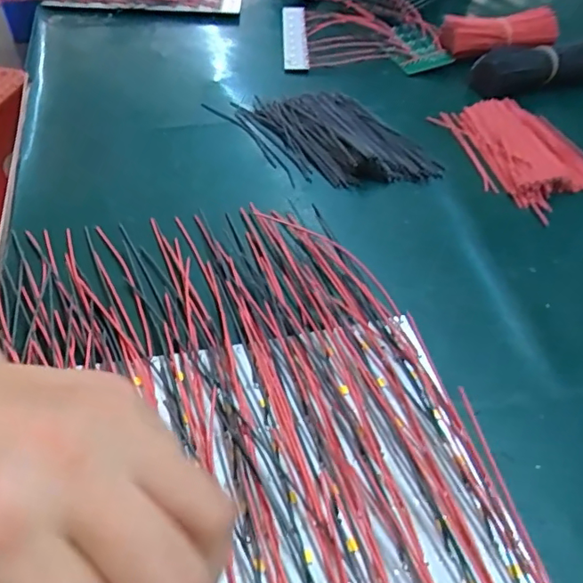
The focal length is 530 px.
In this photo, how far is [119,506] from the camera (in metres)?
0.131

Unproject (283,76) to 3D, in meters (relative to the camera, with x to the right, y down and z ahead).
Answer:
(-0.008, -0.202, 0.510)

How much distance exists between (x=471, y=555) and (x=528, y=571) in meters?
0.021

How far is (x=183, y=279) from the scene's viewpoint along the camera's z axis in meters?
0.304

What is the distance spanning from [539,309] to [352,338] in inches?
4.51

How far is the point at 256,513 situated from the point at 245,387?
0.207 feet

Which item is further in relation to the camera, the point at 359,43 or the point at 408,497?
the point at 359,43

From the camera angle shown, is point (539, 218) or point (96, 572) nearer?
point (96, 572)

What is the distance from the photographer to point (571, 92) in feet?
1.687

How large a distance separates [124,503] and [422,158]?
34.7 centimetres

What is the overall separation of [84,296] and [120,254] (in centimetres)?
4.2

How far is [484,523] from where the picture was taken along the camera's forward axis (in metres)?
0.220

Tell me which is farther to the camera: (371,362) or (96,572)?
(371,362)

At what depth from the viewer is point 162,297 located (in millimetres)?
296

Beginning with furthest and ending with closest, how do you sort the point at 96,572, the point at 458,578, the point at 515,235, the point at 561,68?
the point at 561,68 → the point at 515,235 → the point at 458,578 → the point at 96,572

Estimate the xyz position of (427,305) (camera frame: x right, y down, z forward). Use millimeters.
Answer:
(78, 8, 310)

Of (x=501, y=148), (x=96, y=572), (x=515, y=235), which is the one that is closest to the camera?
(x=96, y=572)

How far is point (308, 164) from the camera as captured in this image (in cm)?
40.7

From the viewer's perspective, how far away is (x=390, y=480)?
232 millimetres

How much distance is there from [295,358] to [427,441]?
7.5 centimetres

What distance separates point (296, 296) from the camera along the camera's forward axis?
30.3cm

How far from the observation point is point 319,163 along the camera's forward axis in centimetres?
40.4

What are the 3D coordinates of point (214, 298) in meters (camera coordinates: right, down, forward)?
(-0.044, 0.004, 0.296)
